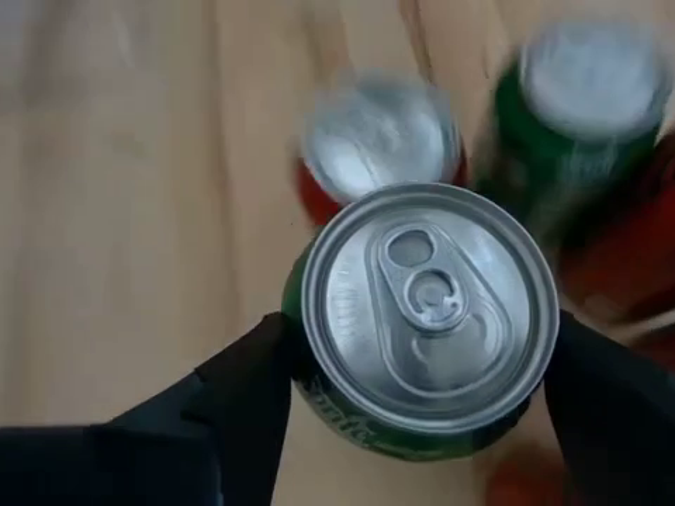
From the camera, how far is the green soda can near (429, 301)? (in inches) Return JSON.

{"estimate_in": 3.5}

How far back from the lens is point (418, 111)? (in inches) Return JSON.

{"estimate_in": 6.3}

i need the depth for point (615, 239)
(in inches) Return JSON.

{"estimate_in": 7.4}

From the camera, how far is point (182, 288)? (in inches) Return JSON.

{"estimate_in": 11.0}

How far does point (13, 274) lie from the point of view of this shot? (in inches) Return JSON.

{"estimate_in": 11.6}

